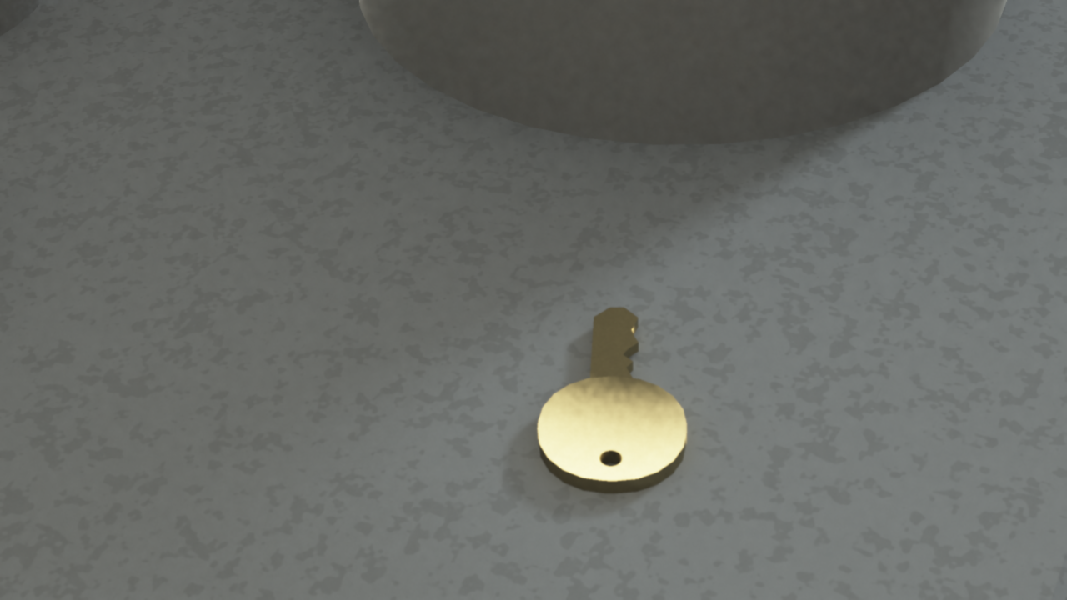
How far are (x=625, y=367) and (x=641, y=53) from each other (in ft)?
0.257

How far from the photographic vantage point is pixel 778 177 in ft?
1.149

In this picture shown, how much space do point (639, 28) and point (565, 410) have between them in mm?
92

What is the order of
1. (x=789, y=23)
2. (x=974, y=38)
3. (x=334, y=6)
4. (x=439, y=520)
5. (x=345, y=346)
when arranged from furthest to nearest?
(x=334, y=6)
(x=974, y=38)
(x=789, y=23)
(x=345, y=346)
(x=439, y=520)

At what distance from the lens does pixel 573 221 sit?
0.341 meters

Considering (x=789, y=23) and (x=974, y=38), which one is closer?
(x=789, y=23)

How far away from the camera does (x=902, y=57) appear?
0.361 metres

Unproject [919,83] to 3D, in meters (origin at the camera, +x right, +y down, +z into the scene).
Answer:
(0.087, -0.049, 0.370)

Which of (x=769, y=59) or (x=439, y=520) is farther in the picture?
(x=769, y=59)

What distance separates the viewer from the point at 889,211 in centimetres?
34.0

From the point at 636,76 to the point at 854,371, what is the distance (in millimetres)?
86

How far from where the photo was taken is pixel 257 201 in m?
0.351

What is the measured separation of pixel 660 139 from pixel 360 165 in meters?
0.066

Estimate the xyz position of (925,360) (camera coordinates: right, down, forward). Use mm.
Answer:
(72, 11, 304)

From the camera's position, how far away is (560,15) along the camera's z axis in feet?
1.135

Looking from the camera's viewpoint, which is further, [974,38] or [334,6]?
[334,6]

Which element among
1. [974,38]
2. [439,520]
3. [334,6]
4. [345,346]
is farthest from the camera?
[334,6]

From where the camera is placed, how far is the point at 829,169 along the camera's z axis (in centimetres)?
35.2

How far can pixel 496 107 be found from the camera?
37.1cm

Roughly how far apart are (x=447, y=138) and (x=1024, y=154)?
125 mm

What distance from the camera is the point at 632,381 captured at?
29.8 centimetres

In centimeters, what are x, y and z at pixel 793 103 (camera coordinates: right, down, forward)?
(5.6, -4.2, 35.6)

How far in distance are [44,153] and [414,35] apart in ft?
0.286
